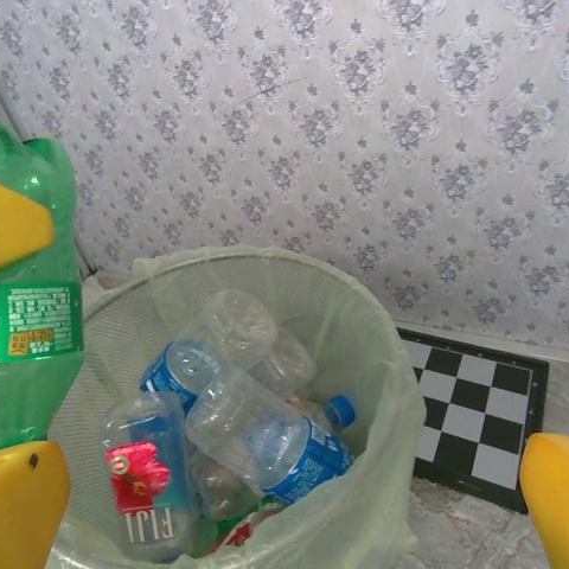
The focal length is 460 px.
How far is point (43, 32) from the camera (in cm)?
65.1
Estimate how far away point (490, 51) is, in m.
0.46
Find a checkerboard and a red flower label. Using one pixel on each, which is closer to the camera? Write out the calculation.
Checkerboard: at (484, 396), depth ≈ 53.9 cm
Red flower label: at (139, 477), depth ≈ 31.9 cm
Depths: 31.9 < 53.9
Answer: red flower label
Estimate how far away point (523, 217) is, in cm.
54.9
